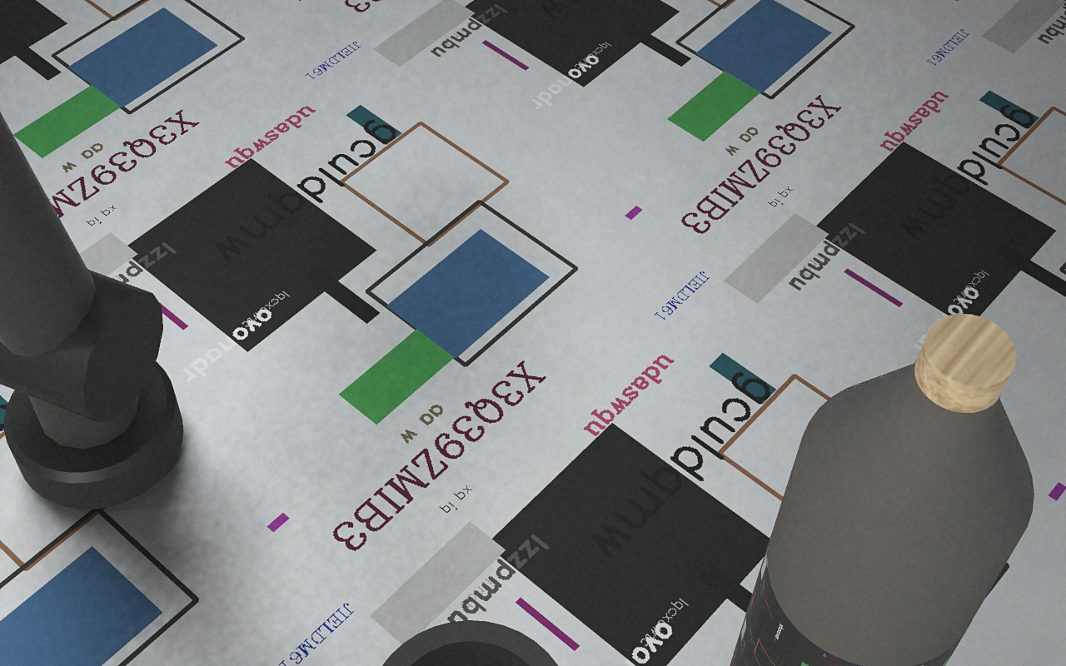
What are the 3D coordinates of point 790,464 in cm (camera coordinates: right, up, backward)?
(14.5, -7.4, -83.2)

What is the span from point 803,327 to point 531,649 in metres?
0.290

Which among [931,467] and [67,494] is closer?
[931,467]

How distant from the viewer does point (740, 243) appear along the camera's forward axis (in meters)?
0.930

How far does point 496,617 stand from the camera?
0.770 meters

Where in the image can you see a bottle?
(895, 513)

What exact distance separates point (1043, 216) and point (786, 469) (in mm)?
269

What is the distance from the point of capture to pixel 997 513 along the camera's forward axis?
20.70 inches

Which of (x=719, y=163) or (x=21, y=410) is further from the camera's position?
(x=719, y=163)

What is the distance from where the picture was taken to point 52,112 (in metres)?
0.982

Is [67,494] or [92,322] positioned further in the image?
[67,494]

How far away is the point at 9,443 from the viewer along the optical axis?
788 mm

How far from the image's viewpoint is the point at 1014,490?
1.741 ft

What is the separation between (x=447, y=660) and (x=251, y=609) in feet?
0.380

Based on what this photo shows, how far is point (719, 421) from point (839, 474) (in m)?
0.312

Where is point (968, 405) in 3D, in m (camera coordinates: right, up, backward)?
(0.146, -0.024, -0.494)

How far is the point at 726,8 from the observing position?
106.4 centimetres

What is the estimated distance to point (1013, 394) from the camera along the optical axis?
86.5cm
